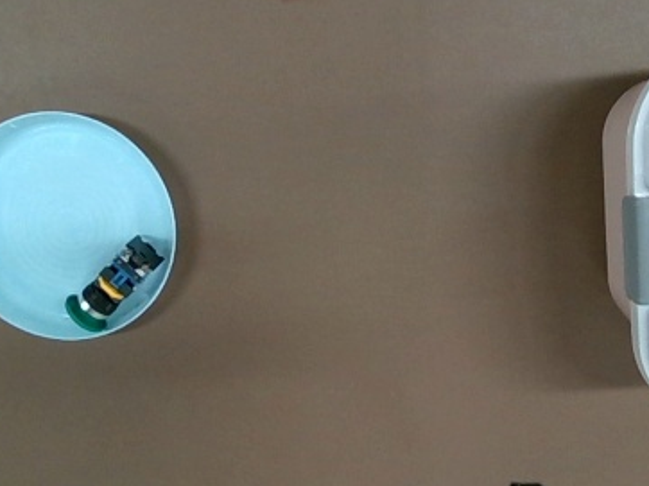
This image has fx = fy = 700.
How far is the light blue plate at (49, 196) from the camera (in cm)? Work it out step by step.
Actual span: about 18.2 cm
Edges: (60, 113), (60, 338)
Span in pixels = 338 - 113 = 225 px
Depth = focal length * actual span / span in pixels = 700 * 18.2 / 225 = 56.6 cm
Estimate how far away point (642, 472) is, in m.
0.596
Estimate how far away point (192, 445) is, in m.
0.601
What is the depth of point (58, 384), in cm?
59.3
